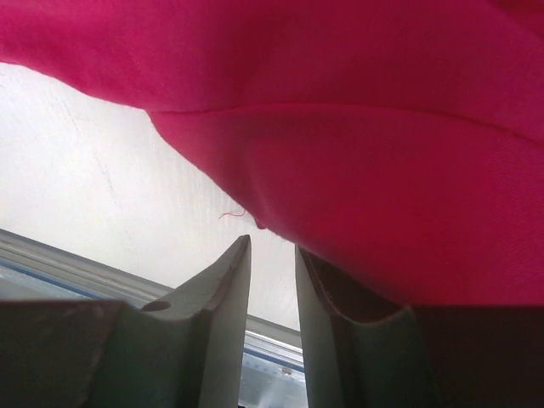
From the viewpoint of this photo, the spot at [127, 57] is 9 cm away.
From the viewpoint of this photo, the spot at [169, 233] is 20 cm away.
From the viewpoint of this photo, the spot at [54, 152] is 17 cm away.
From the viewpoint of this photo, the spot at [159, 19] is 8 cm away.
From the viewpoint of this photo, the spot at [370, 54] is 7 cm away.
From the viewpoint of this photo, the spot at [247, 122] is 9 cm away.
